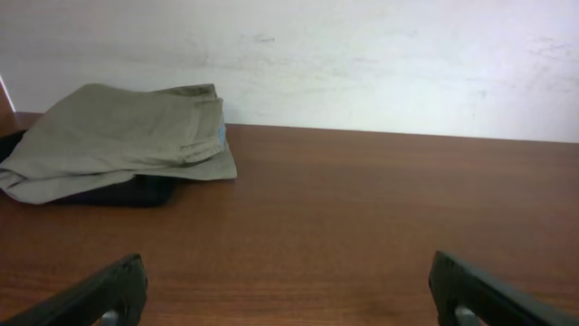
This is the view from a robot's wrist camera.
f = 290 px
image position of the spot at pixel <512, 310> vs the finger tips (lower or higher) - Lower
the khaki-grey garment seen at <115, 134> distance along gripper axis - 324 millimetres
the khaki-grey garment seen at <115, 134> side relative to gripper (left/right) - Left
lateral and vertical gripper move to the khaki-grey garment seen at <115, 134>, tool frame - 252 millimetres left; 75 millimetres down
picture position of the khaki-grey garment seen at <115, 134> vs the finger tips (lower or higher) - Higher
